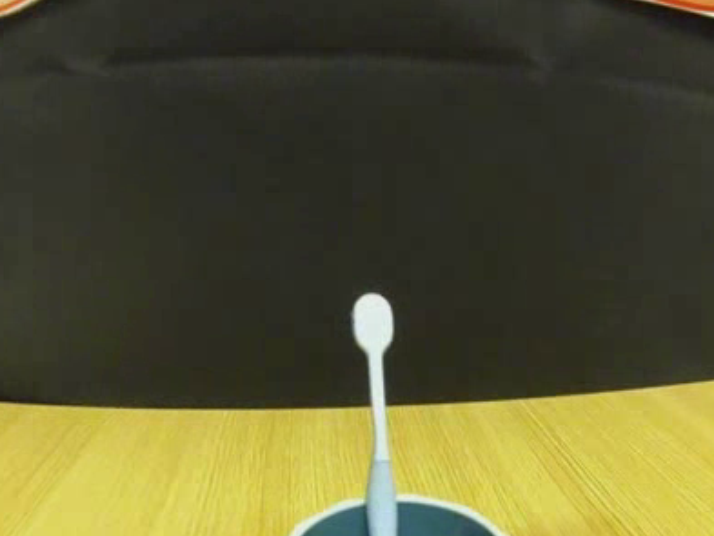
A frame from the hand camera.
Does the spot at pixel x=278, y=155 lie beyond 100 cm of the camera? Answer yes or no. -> No
